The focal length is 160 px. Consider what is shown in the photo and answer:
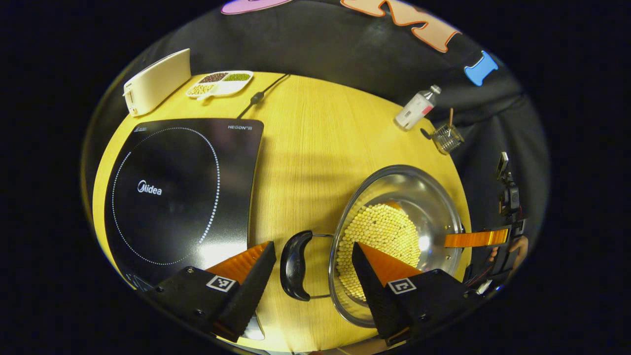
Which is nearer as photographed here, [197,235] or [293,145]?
[197,235]

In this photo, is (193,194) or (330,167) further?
(330,167)

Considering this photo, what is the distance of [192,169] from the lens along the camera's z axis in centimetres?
13.6

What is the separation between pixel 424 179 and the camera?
19.7 centimetres

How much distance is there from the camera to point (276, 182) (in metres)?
0.211

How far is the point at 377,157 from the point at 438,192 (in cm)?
14.0

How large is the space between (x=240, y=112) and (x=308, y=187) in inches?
8.25

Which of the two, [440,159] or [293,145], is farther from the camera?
[440,159]

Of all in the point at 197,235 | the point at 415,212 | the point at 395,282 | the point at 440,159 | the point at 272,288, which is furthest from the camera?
the point at 440,159

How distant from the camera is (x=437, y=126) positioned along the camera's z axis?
0.475 metres

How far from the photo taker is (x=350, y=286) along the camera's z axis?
156mm

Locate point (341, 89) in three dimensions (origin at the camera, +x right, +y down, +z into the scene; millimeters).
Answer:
(75, -303, 389)

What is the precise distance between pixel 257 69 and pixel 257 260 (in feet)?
1.728

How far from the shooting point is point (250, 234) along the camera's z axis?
169 millimetres

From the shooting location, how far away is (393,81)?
1.195 feet

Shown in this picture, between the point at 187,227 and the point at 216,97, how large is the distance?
0.314 m

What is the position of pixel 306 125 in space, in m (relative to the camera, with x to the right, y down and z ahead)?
(-0.018, -0.115, 0.277)

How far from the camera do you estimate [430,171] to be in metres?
0.323

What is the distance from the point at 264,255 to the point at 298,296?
48 millimetres

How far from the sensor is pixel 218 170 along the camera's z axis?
14.7 cm

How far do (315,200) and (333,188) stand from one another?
35 millimetres

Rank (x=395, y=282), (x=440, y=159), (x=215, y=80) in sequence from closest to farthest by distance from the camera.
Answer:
(x=395, y=282), (x=215, y=80), (x=440, y=159)

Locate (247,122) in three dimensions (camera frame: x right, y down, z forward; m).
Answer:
(-0.093, -0.090, 0.187)
